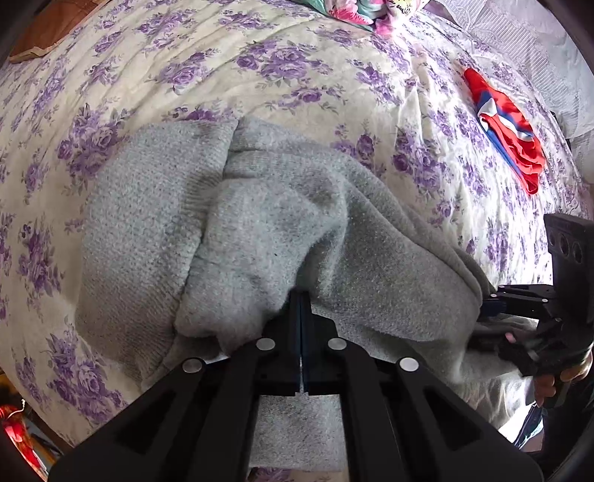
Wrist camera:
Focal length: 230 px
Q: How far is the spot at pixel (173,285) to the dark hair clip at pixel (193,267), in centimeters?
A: No dark hair clip in view.
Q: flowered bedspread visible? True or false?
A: True.
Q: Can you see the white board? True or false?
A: False.
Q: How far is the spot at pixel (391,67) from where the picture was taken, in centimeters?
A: 18.8 cm.
